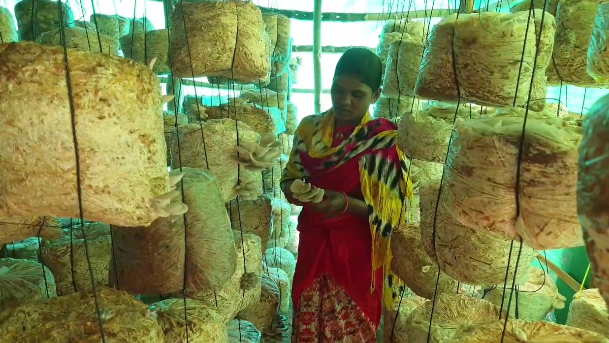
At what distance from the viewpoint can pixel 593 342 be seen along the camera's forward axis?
65 cm

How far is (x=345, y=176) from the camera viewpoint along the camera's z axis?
1461 mm

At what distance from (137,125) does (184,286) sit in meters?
0.42

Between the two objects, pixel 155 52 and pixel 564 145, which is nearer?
pixel 564 145

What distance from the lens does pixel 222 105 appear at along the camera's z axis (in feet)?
5.22

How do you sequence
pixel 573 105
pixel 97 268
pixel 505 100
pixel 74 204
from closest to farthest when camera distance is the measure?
pixel 74 204 < pixel 505 100 < pixel 97 268 < pixel 573 105

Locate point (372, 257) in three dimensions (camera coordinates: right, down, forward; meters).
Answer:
(0.23, 0.29, 1.47)

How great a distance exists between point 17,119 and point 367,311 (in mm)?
1259

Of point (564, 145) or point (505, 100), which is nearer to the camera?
point (564, 145)

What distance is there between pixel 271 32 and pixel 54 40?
0.99 m

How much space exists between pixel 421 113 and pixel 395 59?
317 millimetres

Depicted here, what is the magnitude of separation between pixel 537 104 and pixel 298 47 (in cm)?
349

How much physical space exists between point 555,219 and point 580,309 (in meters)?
0.99

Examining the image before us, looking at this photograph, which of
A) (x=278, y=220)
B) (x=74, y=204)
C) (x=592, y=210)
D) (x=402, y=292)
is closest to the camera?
(x=592, y=210)

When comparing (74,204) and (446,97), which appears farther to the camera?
(446,97)

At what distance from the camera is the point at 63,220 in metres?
1.69

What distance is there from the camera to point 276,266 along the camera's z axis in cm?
255

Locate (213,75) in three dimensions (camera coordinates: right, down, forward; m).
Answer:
(-0.25, -0.26, 1.17)

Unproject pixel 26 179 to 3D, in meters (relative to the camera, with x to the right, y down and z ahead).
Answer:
(-0.34, 0.01, 0.52)

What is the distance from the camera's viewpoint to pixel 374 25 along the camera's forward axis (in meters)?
4.19

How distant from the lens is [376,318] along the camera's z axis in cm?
155

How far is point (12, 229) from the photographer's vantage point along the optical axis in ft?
2.54

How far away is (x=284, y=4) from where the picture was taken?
3857 millimetres
